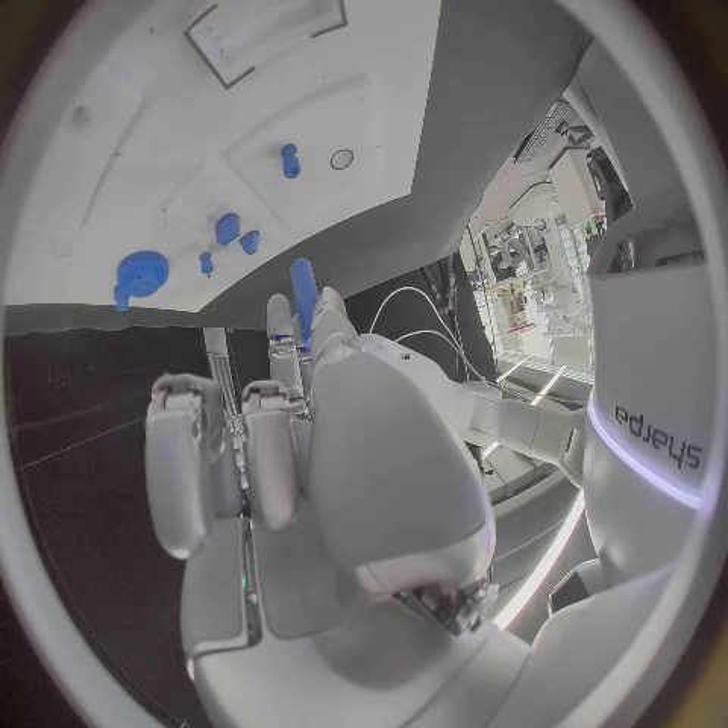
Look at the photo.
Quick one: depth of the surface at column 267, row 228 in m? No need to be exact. 0.20 m
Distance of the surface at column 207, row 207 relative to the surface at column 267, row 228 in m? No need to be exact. 0.08 m
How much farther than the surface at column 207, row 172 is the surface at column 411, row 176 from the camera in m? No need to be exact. 0.11 m
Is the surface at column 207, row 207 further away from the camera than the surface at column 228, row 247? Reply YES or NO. NO
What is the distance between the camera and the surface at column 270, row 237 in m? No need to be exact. 0.22 m
